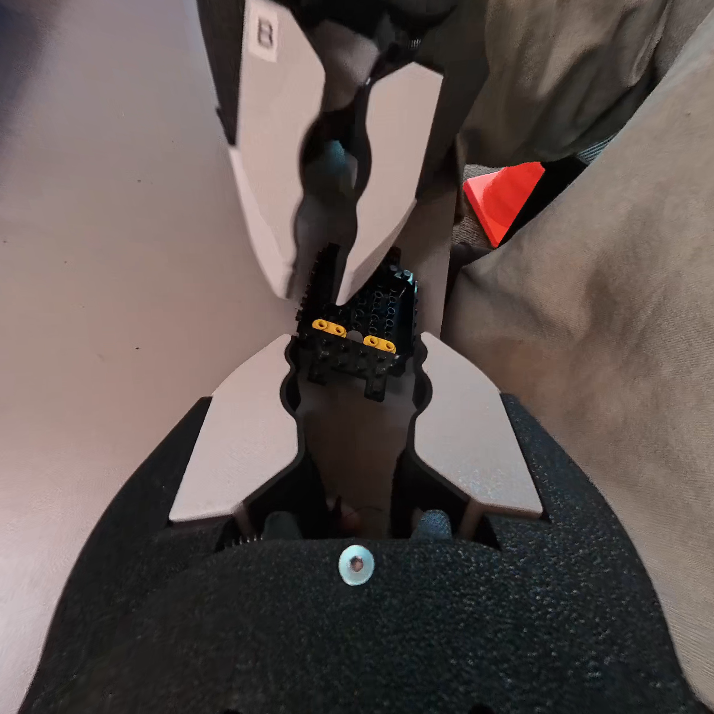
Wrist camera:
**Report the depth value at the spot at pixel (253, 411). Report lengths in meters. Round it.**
0.09 m

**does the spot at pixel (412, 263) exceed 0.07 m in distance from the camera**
Yes

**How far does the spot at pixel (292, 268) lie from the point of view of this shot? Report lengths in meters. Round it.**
0.12 m

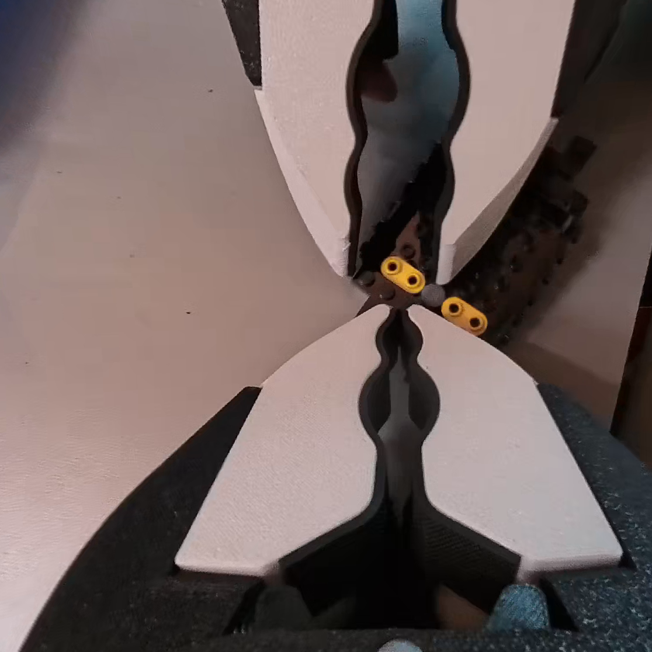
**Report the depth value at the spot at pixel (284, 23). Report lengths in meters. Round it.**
0.11 m

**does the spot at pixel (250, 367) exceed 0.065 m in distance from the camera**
Yes

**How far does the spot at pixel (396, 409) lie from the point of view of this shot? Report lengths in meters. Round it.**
0.14 m

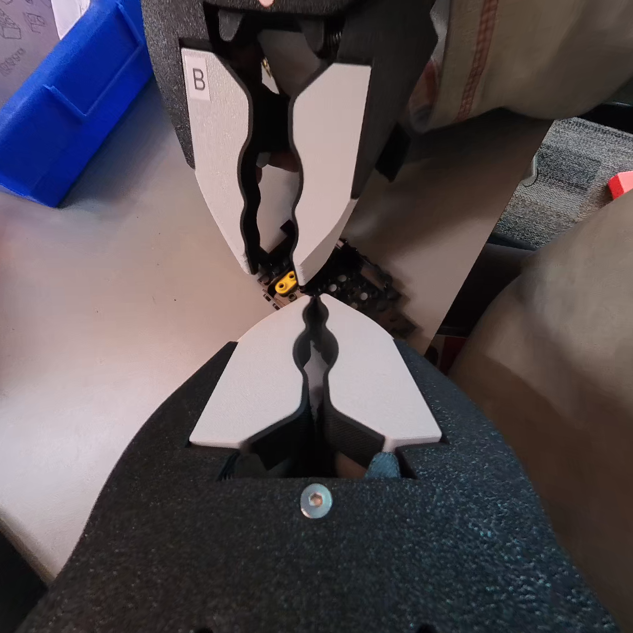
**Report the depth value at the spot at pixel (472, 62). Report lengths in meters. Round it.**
0.12 m

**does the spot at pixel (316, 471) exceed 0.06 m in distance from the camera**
Yes

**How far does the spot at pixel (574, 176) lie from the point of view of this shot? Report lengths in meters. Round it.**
0.91 m

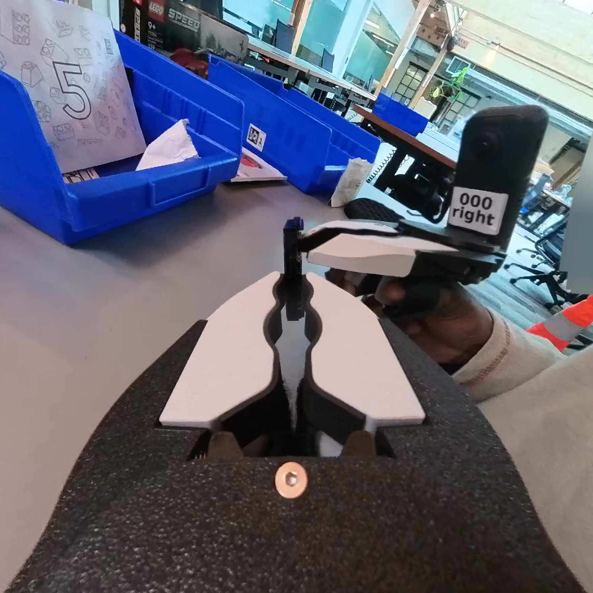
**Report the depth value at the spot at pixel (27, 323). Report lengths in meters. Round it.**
0.15 m

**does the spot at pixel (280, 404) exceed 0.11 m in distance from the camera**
Yes

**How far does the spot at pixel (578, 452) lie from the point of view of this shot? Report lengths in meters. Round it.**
0.17 m

